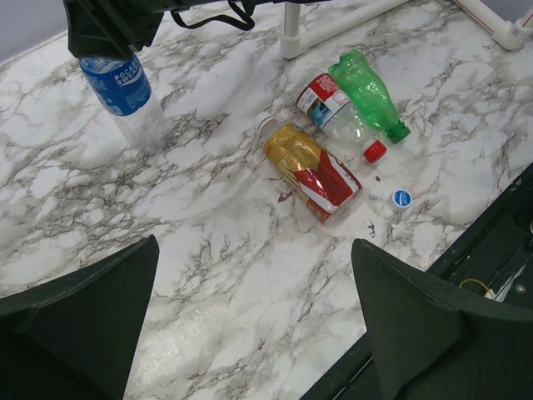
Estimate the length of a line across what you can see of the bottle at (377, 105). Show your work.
Real size ≈ 16.2 cm
Endpoints: (340, 56), (402, 138)
Size in pixels = sqrt((402 - 340)^2 + (138 - 56)^2) = 103 px
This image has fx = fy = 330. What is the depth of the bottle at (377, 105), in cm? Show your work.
Depth = focal length * real size / size in pixels = 330 * 16.2 / 103 = 51.9 cm
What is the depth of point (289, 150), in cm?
44.4
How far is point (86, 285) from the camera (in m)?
0.09
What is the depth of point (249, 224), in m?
0.47
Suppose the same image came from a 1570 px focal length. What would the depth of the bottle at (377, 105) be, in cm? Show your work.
Depth = focal length * real size / size in pixels = 1570 * 16.2 / 103 = 246.9 cm
